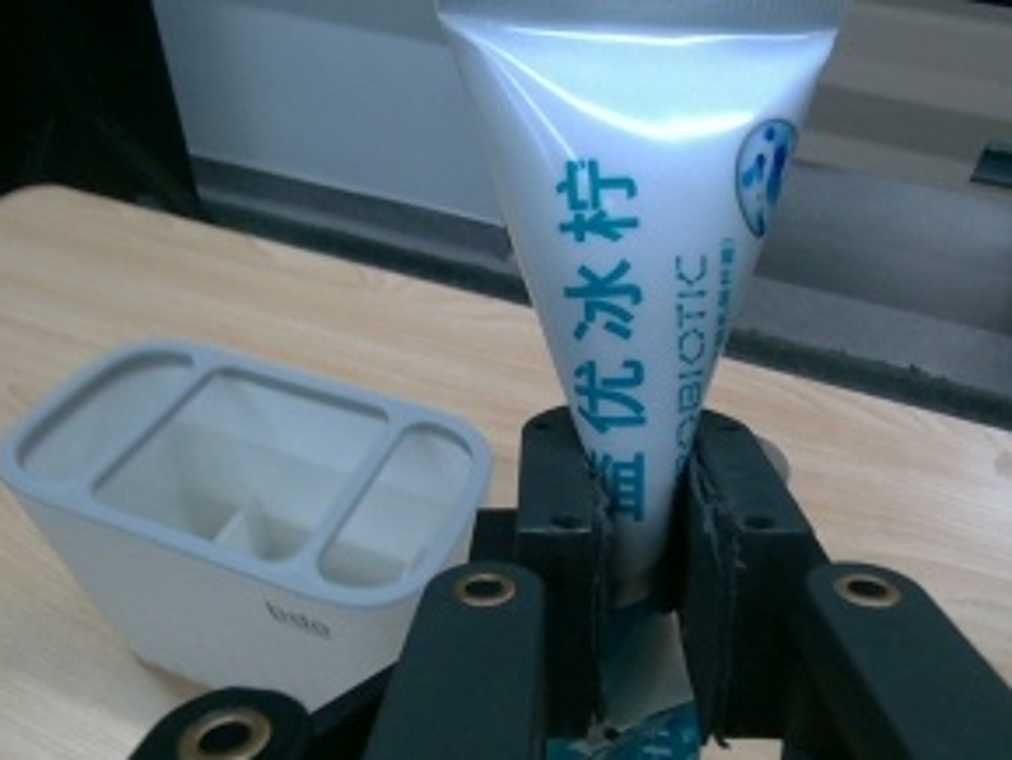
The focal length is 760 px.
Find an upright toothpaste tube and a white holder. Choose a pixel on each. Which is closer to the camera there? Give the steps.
Upright toothpaste tube: pixel (635, 229), depth: about 7.4 cm
White holder: pixel (243, 509), depth: about 30.4 cm
Compare the depths: 7.4 < 30.4
Closer: upright toothpaste tube
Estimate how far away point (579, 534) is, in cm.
7.6
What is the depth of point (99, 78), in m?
1.27
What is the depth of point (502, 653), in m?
0.06
